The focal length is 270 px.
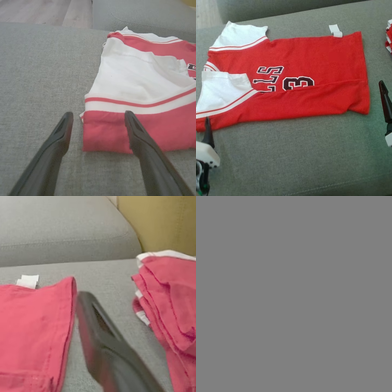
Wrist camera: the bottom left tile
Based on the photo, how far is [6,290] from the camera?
1.095 feet

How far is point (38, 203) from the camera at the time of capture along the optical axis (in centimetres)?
78.1

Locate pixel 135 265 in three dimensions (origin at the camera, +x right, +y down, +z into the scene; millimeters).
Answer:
(54, -45, 450)

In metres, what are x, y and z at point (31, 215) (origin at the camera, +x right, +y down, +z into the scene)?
(-0.167, -0.207, 0.693)

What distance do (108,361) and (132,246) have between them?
0.618 metres

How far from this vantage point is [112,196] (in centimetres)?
93.2

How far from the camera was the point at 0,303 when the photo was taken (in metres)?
0.313

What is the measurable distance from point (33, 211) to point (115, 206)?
0.978 feet

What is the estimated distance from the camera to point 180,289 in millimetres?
280

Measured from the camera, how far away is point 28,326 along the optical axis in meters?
0.280

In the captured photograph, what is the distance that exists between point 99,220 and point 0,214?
0.261 m

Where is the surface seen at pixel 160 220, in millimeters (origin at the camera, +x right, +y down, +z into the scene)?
(128, -158, 634)

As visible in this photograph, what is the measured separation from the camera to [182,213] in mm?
591

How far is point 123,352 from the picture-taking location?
0.280 ft

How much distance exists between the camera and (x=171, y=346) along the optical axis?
0.246 metres

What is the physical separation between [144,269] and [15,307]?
0.148m
